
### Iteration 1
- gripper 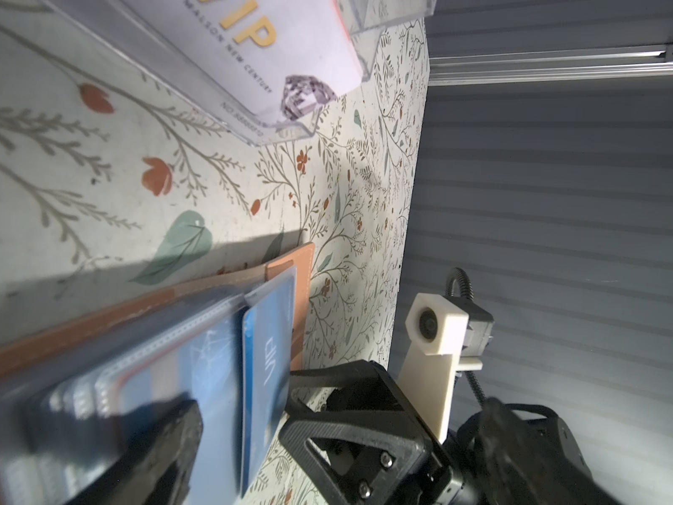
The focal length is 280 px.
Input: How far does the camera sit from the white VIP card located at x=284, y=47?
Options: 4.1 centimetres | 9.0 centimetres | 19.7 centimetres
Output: 9.0 centimetres
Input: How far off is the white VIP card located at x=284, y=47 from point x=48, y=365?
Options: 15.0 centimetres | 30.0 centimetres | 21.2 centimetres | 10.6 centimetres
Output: 10.6 centimetres
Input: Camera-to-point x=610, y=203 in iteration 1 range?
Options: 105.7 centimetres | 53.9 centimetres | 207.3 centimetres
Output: 53.9 centimetres

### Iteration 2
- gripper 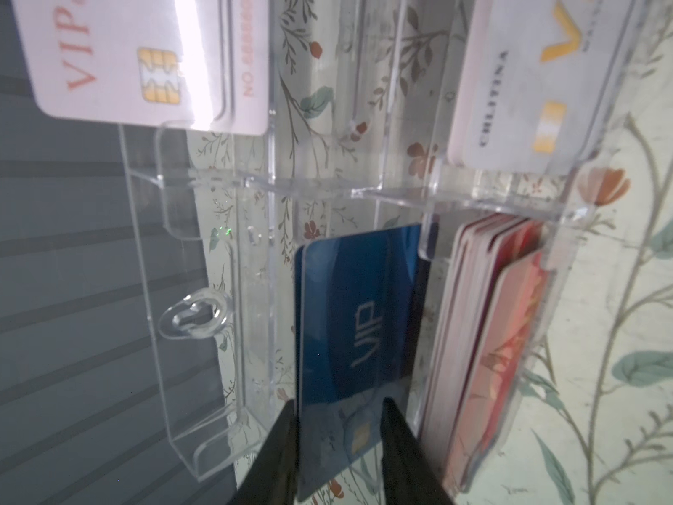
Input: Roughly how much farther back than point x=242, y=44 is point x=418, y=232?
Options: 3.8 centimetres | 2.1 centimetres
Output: 2.1 centimetres

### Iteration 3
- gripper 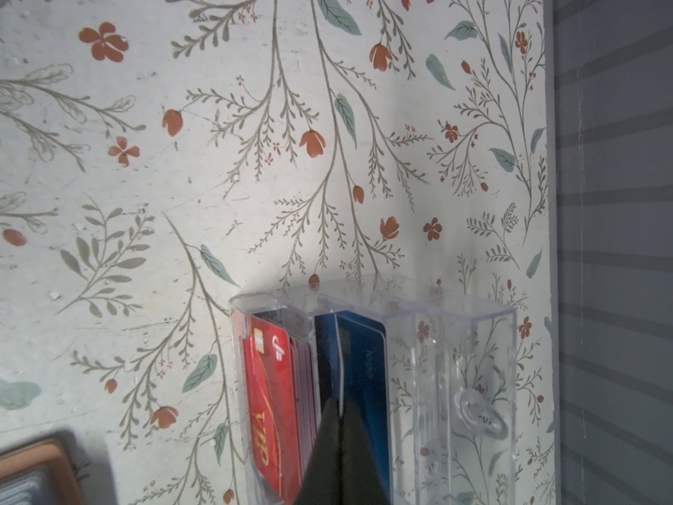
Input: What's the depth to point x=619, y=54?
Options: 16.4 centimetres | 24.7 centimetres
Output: 24.7 centimetres
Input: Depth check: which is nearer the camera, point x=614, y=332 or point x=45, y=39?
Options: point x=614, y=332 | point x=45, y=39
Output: point x=45, y=39
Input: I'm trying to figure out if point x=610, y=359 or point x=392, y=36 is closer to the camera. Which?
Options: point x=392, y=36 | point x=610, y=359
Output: point x=392, y=36
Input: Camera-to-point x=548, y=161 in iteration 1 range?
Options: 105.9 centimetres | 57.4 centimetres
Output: 57.4 centimetres
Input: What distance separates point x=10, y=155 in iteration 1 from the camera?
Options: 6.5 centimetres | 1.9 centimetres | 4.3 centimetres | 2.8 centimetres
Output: 6.5 centimetres
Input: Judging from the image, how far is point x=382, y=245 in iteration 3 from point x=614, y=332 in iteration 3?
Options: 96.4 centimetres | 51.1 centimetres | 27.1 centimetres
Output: 27.1 centimetres
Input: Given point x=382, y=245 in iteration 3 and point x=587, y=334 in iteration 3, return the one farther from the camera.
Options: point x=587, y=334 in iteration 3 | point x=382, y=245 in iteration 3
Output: point x=587, y=334 in iteration 3
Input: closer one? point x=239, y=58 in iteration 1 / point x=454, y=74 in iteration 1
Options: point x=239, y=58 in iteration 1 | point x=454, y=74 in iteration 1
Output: point x=239, y=58 in iteration 1
